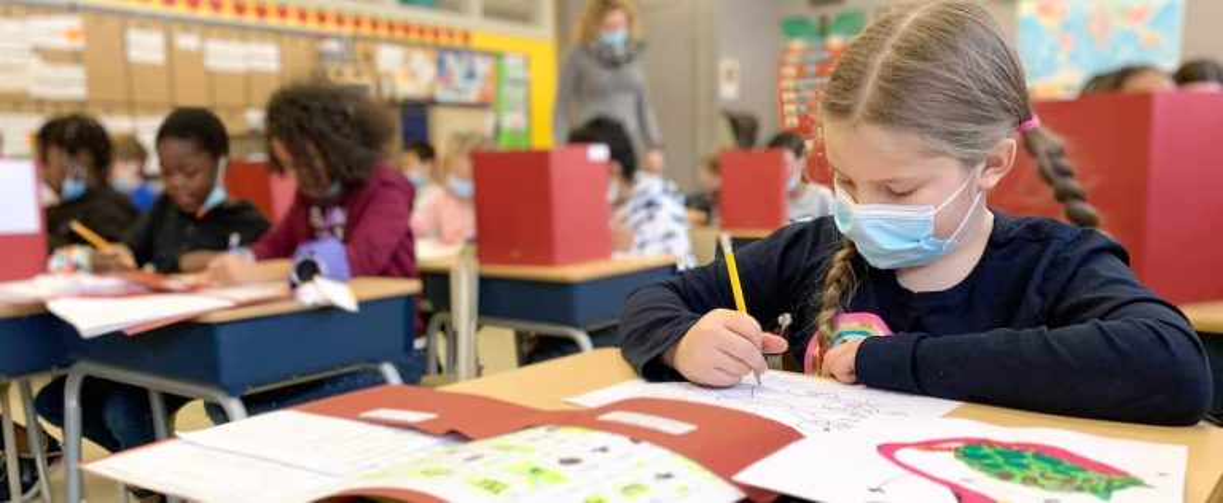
Could you estimate how far the yellow pencil at (734, 282) is from the camera?
(a) 232 cm
(b) 107 cm
Answer:
b
How far away does the blue face mask at (897, 230) sit from the point where this was shot?
(a) 60 cm
(b) 107 cm
Answer:
b
What is the distance between the camera and the paper on desk at (787, 401)?
(a) 97 cm
(b) 58 cm
Answer:
a
Verify: the spot at pixel (1176, 234) has smaller depth from the camera than the spot at pixel (965, 132).
(a) No
(b) Yes
Answer:
a
What distance separates the paper on desk at (787, 401) from the yellow pencil at (734, 282)?
(a) 26 cm
(b) 7 cm
(c) 14 cm
Answer:
c
How far does the spot at pixel (1139, 148) lie from the point of view of this shot?
(a) 43 cm
(b) 158 cm
(c) 82 cm
Answer:
b
How far does the camera sit from the navy long-sleeve shirt at (973, 327)?
(a) 58 cm
(b) 31 cm
(c) 109 cm
(d) 204 cm
Answer:
c
The navy long-sleeve shirt at (973, 327) from the blue face mask at (897, 230), distance?
(a) 10 cm
(b) 5 cm
(c) 48 cm
(d) 22 cm
Answer:
a
